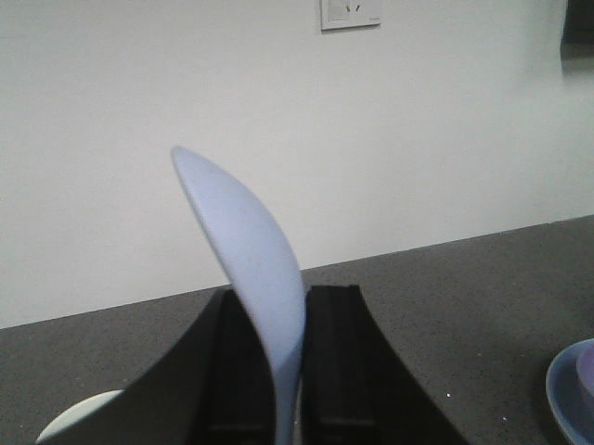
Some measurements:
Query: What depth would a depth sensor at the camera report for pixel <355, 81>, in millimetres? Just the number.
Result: 650
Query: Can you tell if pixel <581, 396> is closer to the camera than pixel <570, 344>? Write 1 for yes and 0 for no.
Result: 1
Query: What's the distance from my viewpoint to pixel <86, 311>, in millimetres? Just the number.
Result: 675
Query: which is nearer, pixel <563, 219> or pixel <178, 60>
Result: pixel <178, 60>
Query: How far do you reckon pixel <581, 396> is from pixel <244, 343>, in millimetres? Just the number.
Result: 446
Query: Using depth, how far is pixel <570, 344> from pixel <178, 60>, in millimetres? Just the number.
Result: 587
